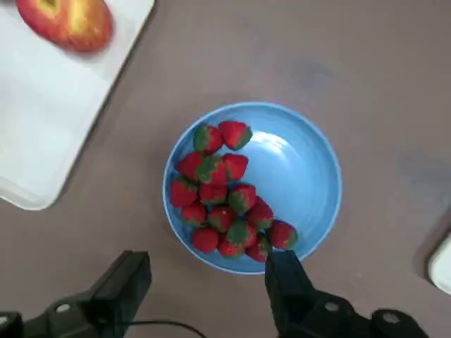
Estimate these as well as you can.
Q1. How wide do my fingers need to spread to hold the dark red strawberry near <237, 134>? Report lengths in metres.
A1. ~0.029 metres.

